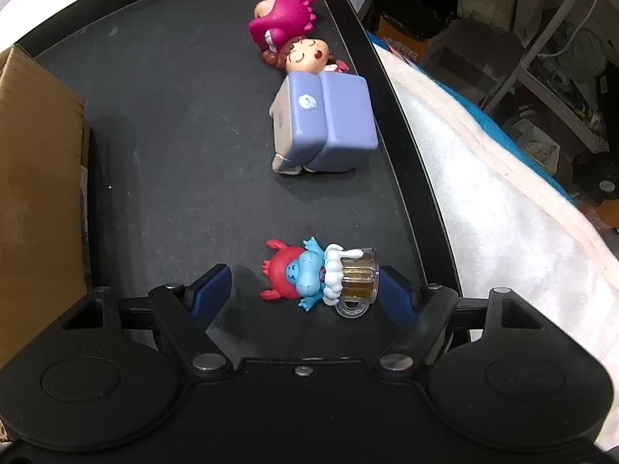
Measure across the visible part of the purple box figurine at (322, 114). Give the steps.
Actual size ≈ 5.1 cm
Edge pixels: (321, 72), (325, 171)
Size in pixels = √((325 - 321)² + (171 - 72)²) = 99 px
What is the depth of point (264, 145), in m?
0.182
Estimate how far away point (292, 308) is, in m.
0.158
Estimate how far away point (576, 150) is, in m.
0.474
